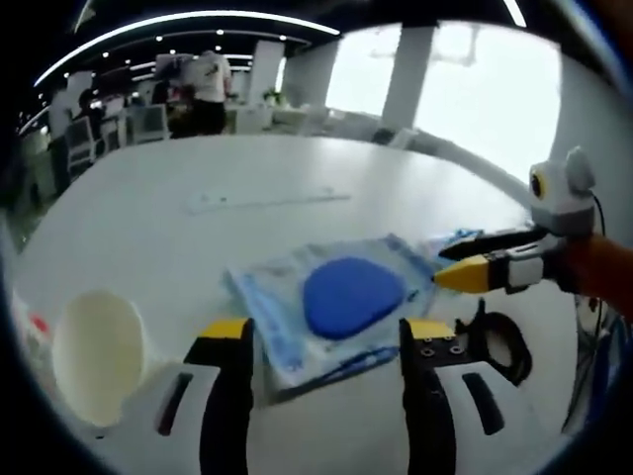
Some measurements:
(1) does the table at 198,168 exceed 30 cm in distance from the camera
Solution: yes
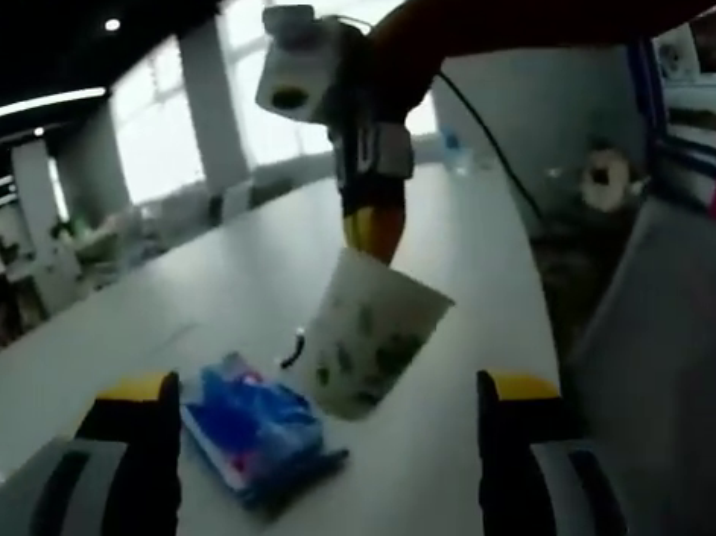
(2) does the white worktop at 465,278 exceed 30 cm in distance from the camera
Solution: yes
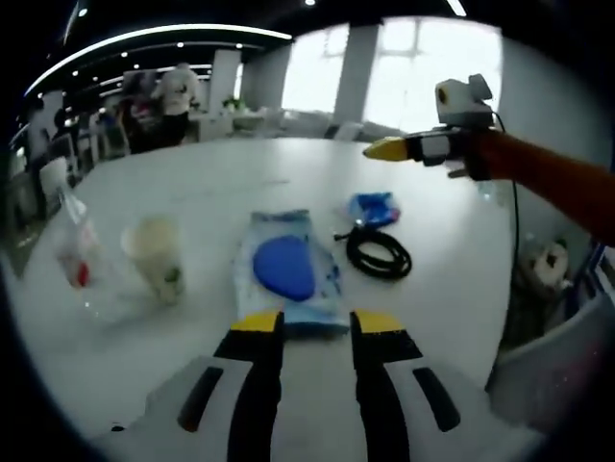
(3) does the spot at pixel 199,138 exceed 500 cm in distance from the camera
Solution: no
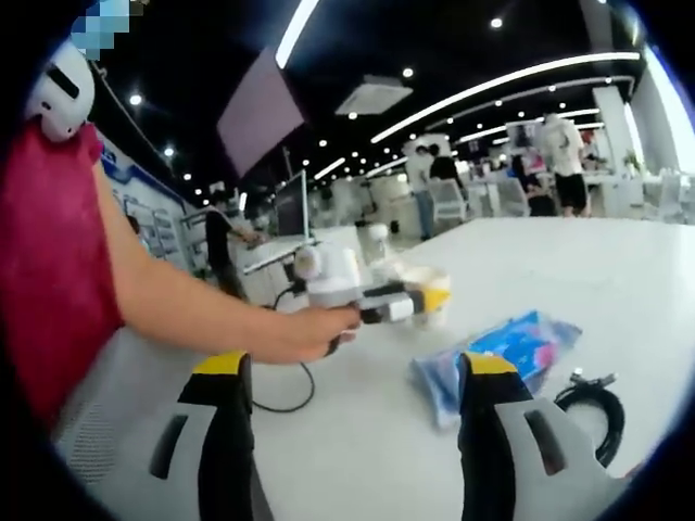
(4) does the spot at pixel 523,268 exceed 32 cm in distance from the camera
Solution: yes
